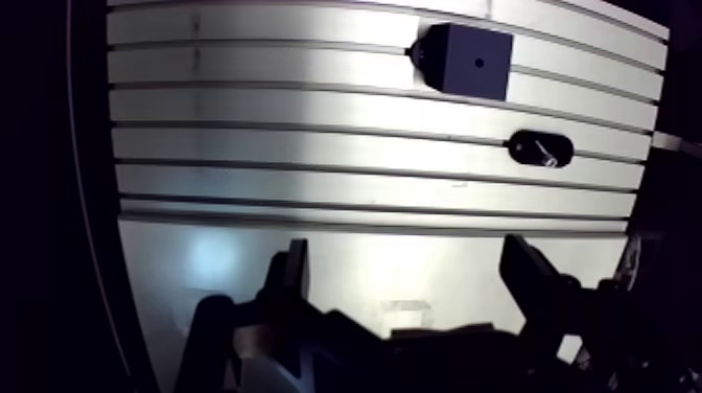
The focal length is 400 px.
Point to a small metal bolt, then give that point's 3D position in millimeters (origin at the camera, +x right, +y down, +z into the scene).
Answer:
(544,152), at (267, -62, 462)

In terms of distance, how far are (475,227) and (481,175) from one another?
7.6cm

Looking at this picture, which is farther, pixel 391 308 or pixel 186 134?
pixel 391 308

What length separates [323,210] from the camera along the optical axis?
0.516m

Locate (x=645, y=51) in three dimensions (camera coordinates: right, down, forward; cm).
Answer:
(46.0, -22.1, 43.4)

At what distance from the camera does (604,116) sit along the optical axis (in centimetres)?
47.3

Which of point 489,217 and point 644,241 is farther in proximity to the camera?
point 644,241

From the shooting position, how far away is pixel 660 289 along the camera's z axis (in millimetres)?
1881

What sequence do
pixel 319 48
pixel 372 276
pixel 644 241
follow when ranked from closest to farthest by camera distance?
1. pixel 319 48
2. pixel 372 276
3. pixel 644 241

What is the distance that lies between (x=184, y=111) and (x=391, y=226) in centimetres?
30.4

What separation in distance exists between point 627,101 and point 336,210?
46.1cm

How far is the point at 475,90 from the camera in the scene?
0.390 m

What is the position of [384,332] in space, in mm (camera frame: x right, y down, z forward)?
(75, 202, 588)

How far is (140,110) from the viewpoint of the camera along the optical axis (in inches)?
17.83

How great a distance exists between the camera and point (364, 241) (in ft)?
1.719

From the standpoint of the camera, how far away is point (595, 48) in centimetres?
43.9

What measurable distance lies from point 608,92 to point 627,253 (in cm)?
28.6

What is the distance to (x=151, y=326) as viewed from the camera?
0.567 metres
